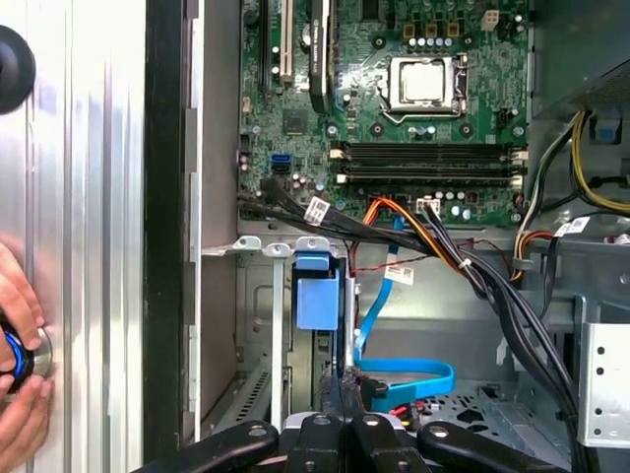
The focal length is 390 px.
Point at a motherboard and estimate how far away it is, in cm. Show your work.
Position in the image: (395, 99)
Edges: (241, 109), (526, 113)
Size in the image = √((526 − 241)² + (113 − 109)²) = 285 px
Real size ≈ 24.3 cm
Distance = focal length × real size / size in the image = 390 × 24.3 / 285 = 33.3 cm
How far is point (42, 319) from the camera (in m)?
0.374
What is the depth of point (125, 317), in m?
0.375
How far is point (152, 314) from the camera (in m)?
0.190
